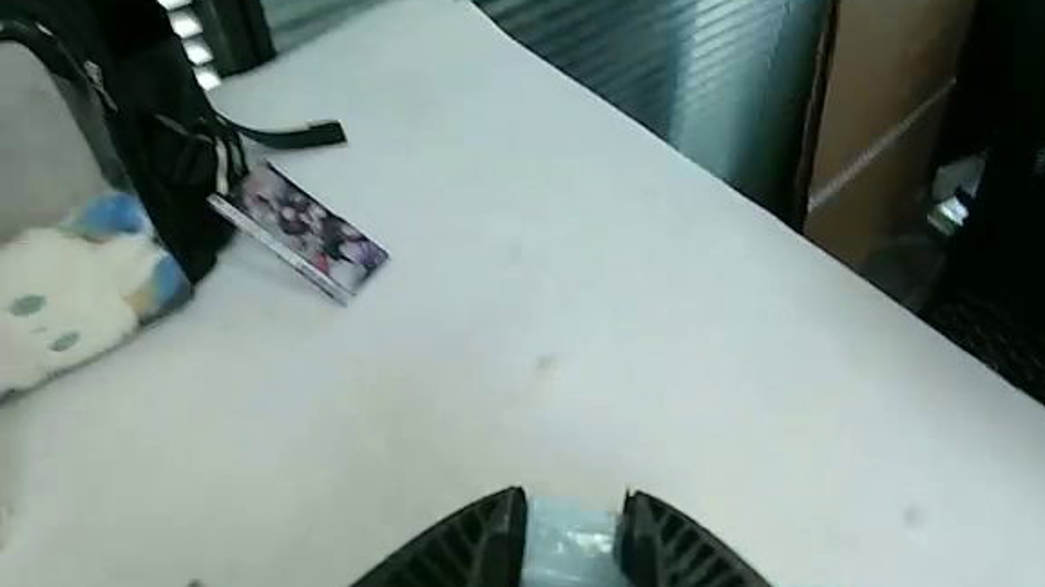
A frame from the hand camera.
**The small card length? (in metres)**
0.097

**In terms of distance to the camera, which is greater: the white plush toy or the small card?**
small card

